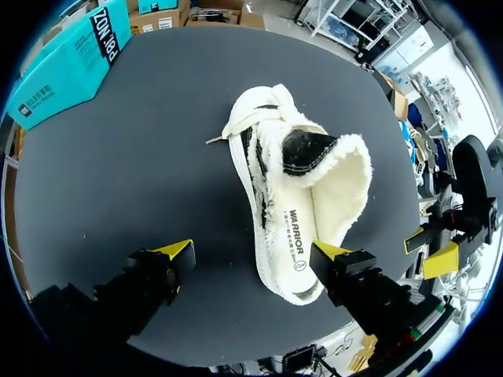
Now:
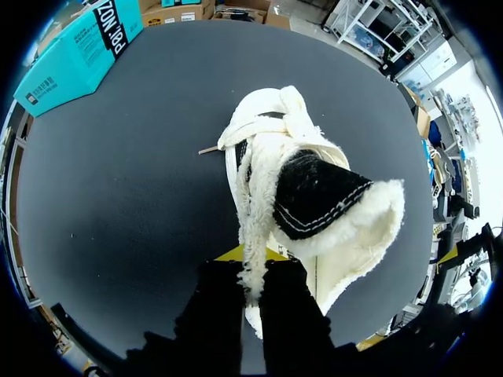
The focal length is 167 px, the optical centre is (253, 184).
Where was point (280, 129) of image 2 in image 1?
[277, 117]
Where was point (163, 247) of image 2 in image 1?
[181, 231]
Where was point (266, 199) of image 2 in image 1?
[277, 162]
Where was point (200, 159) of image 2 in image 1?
[207, 149]
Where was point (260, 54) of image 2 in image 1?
[245, 56]
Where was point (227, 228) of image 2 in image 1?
[237, 205]
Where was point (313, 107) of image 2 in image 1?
[296, 99]
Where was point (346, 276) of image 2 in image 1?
[343, 222]
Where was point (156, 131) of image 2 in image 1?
[162, 128]
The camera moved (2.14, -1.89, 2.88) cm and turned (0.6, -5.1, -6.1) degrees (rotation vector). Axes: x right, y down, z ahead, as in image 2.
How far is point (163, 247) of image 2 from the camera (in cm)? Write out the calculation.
In image 1: (181, 231)
Lens distortion: too large to triangulate
Depth ≈ 14.2 cm
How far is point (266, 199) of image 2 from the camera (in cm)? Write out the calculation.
In image 1: (277, 162)
Lens distortion: small
Corrected for the turn = (277, 162) rotated by (-0.6, 5.1, 6.1) degrees = (295, 167)
Parallax in y = 167 - 199 = -32 px
Pixels from centre = 167 - 184 = -17 px
Depth = (focal length · move down - pixels from centre · move ahead) / parallax = (167 · (-1.89) - (-17) · 2.88) / (-32) = (-315.63 - (-48.96)) / (-32) = -266.67 / (-32) = 8.3 cm
